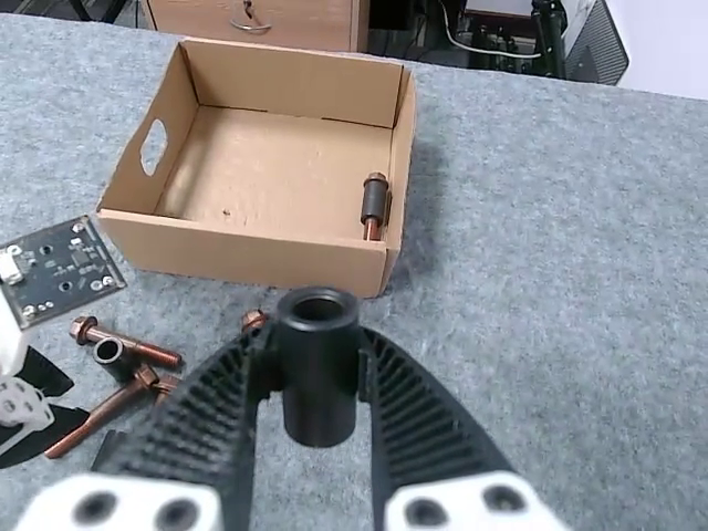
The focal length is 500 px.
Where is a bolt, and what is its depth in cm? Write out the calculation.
Position in the image: (84, 331)
Edges: (71, 326), (179, 355)
Span in pixels = √((179 − 71)² + (355 − 326)²) = 112 px
True span ≈ 7.3 cm
Distance from the camera = focal length × true span ÷ span in pixels = 500 × 7.3 ÷ 112 = 32.6 cm
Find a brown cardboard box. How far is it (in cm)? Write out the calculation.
Position in the image: (279, 132)
Edges: (242, 281), (270, 47)
Span in pixels = √((270 − 242)² + (281 − 47)²) = 236 px
True span ≈ 18.6 cm
Distance from the camera = focal length × true span ÷ span in pixels = 500 × 18.6 ÷ 236 = 39.4 cm
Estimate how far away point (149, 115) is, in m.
0.378
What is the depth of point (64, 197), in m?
0.404
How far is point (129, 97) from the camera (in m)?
0.464
